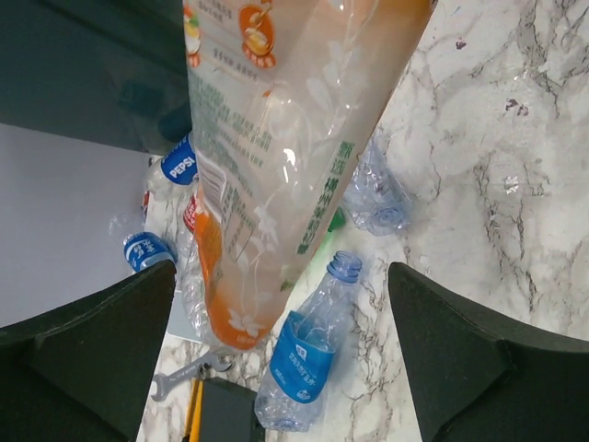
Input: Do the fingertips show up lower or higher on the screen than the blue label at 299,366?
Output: higher
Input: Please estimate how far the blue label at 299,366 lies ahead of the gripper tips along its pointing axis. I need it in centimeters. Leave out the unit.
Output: 4.4
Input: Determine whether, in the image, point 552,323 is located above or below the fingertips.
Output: below
